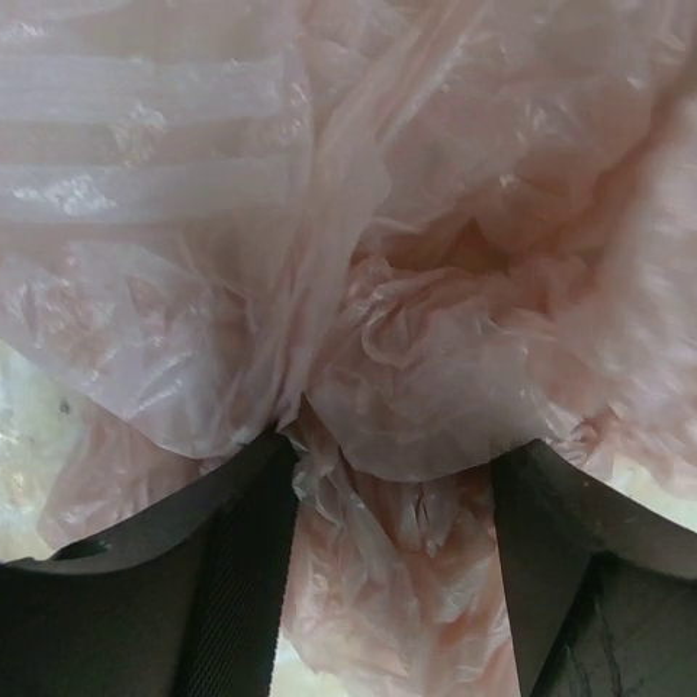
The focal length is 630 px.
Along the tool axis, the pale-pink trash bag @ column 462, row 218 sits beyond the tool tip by 3.1 centimeters.
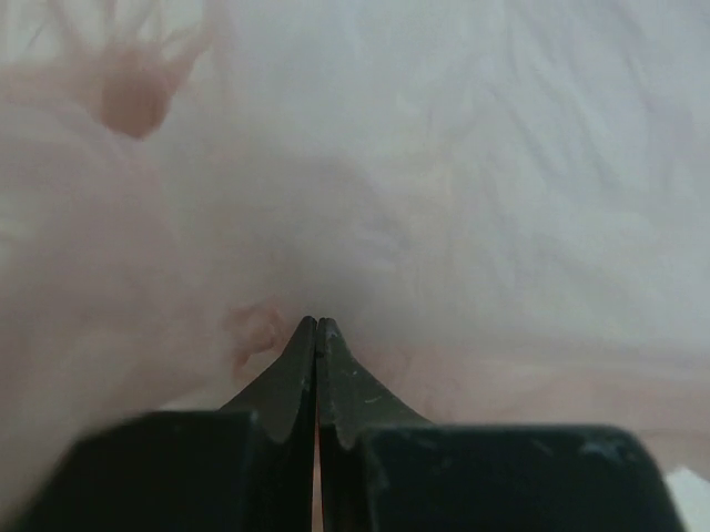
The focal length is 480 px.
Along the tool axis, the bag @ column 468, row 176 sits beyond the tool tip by 4.2 centimeters.
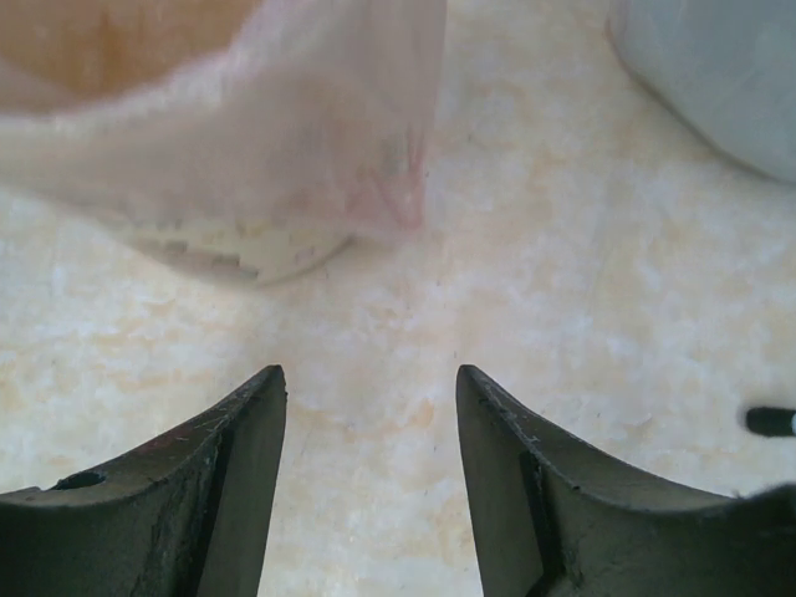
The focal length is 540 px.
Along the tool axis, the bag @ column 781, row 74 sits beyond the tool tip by 16.6 centimeters.
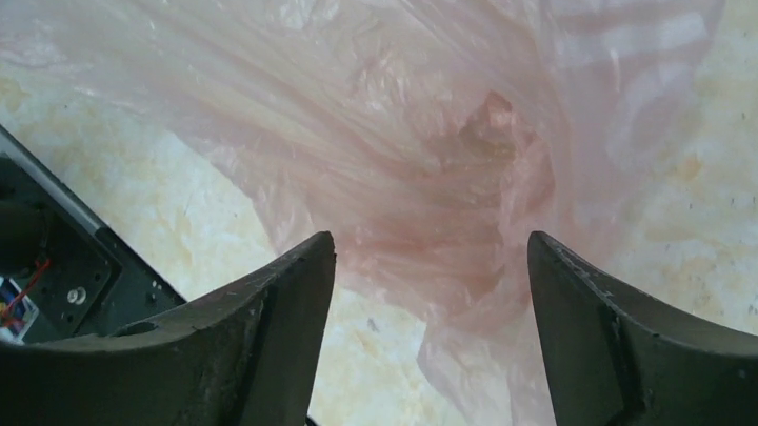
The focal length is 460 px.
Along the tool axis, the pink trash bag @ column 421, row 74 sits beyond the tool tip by 17.7 centimeters.
